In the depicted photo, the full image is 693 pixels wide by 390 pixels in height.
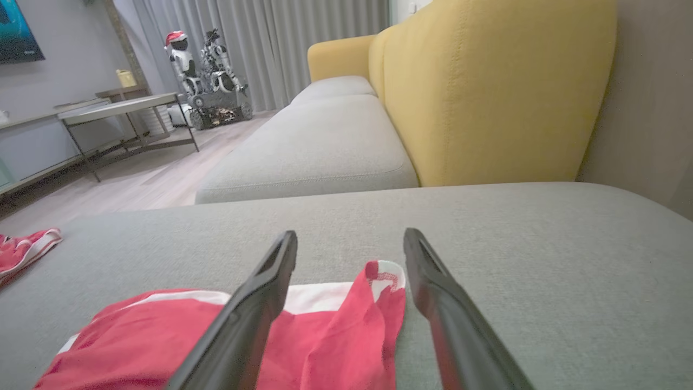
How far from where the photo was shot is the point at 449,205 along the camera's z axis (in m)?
0.376

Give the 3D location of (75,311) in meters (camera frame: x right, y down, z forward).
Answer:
(-0.293, 0.103, 0.275)

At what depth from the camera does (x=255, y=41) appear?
3286 mm

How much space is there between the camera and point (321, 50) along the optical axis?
2.603 meters

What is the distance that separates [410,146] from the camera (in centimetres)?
75.3

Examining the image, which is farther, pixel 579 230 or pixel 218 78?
pixel 218 78

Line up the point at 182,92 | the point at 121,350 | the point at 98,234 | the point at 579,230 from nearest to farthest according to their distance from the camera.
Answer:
1. the point at 121,350
2. the point at 579,230
3. the point at 98,234
4. the point at 182,92

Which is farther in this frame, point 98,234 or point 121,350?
point 98,234

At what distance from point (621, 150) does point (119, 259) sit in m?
0.828

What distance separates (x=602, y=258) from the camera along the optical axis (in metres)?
0.259

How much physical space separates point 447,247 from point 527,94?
1.183 ft

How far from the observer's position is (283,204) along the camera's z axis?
440 millimetres

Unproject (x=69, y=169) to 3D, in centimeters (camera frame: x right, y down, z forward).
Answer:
(-248.5, -41.7, 228.1)

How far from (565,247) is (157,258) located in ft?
1.569

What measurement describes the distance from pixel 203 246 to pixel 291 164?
0.359 meters

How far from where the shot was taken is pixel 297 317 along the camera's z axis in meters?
0.232

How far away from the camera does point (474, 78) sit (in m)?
0.456

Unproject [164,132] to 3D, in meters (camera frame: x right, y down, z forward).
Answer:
(-2.033, -0.936, 2.926)

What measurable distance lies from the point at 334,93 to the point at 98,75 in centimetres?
269.3

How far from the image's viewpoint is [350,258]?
0.290 m

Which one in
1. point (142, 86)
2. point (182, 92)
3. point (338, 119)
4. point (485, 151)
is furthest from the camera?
point (182, 92)

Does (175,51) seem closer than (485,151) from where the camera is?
No

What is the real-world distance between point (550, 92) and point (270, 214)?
1.701 feet
